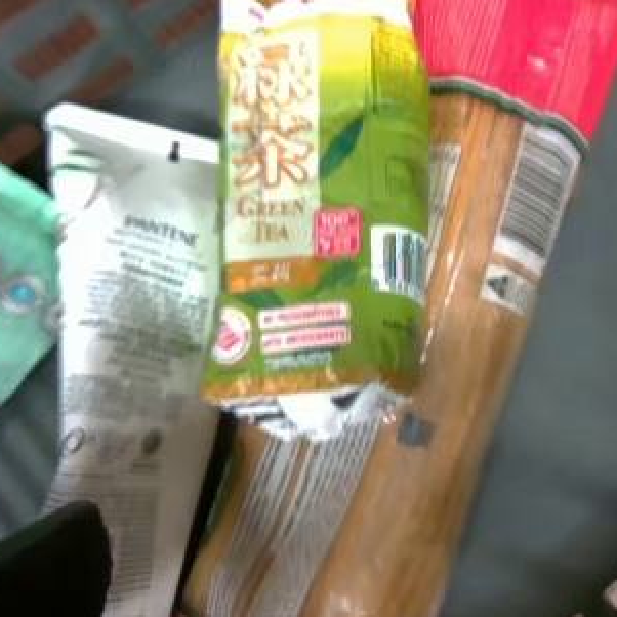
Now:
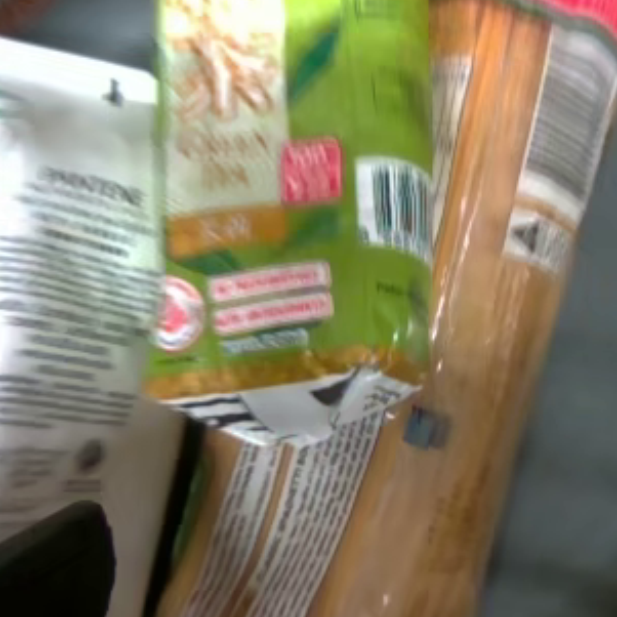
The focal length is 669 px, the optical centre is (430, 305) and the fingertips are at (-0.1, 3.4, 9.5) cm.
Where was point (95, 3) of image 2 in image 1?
[162, 77]
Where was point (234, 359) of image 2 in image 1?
[274, 372]
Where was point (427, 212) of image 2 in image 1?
[423, 265]
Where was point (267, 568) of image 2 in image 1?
[285, 536]
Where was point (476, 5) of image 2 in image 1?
[466, 105]
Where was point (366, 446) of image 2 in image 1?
[367, 443]
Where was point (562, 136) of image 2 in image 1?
[529, 208]
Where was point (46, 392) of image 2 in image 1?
[125, 390]
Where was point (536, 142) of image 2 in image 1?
[508, 213]
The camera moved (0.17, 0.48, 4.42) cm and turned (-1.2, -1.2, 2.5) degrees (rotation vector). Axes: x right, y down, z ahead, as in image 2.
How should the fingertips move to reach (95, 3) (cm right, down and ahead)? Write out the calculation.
In image 1: (162, 77)
Lens distortion: small
Without the rotation = (162, 77) rotated by (1.2, 1.2, -2.5) degrees = (166, 75)
Parallax in y = 75 - 3 = 72 px
Pixels from centre = 75 - 305 = -230 px
Depth = (focal length * move down - pixels from centre * move ahead) / parallax = (669 * 0.48 - (-230) * 4.42) / 72 = (321.12 - (-1016.6)) / 72 = 1337.72 / 72 = 18.6 cm
Right of the camera = (x - centre x) * depth / focal length = (95 - 430) * 18.6 / 669 = -9.3 cm
Down from the camera = (y - centre y) * depth / focal length = (3 - 305) * 18.6 / 669 = -8.4 cm
From the fingertips = (right, down, depth) - fingertips = (-9.3, -8.4, 18.6) - (-0.1, 3.4, 9.5) = (-9.2, -11.8, 9.1) cm
If I closed now, would that point be between the fingertips? no
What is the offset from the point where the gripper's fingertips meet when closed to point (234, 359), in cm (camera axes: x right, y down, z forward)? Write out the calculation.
In image 1: (274, 372)
Lens distortion: small
Without the rotation = (274, 372) rotated by (1.2, 1.2, -2.5) degrees = (292, 364)
Parallax in x = 292 - 234 = 58 px
Pixels from centre = 292 - 430 = -138 px
Depth = (focal length * move right - pixels from centre * move ahead) / parallax = (669 * 0.17 - (-138) * 4.42) / 58 = (113.73 - (-609.96)) / 58 = 723.69 / 58 = 12.5 cm
Right of the camera = (x - centre x) * depth / focal length = (234 - 430) * 12.5 / 669 = -3.7 cm
Down from the camera = (y - centre y) * depth / focal length = (359 - 305) * 12.5 / 669 = 1.0 cm
From the fingertips = (right, down, depth) - fingertips = (-3.7, 1.0, 12.5) - (-0.1, 3.4, 9.5) = (-3.6, -2.4, 3.0) cm
If I closed now, would that point be between the fingertips? no
